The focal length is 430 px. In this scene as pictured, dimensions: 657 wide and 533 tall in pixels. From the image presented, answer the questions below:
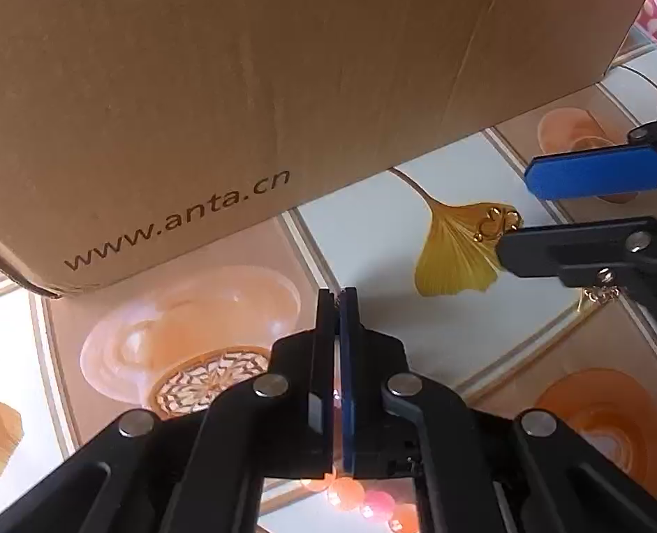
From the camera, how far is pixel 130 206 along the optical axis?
4.23 inches

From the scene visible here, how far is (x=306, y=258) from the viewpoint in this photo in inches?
5.67

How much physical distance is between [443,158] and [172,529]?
0.517 feet

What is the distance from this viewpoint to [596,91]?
0.20 meters

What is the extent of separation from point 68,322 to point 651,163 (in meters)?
0.21

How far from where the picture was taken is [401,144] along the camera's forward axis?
0.15 meters

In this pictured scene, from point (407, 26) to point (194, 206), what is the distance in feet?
0.26

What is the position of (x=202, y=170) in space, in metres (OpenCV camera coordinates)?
(-0.034, -0.025, 0.110)

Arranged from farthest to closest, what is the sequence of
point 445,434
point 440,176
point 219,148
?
point 440,176
point 219,148
point 445,434

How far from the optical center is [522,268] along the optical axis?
0.13 m

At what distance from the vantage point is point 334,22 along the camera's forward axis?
0.282 feet

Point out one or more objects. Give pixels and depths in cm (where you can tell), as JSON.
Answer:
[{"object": "bracelet", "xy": [369, 507]}, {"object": "butterfly", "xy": [498, 222]}, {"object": "torn-rimmed cardboard box", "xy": [195, 68], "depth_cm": 7.9}]

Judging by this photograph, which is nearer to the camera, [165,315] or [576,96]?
[165,315]

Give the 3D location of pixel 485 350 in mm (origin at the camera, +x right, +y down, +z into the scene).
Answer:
(50, 29, 132)

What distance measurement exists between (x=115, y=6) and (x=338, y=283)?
4.12 inches

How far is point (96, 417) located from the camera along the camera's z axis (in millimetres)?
116

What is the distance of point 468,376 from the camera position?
128 mm

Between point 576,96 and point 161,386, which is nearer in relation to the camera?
point 161,386
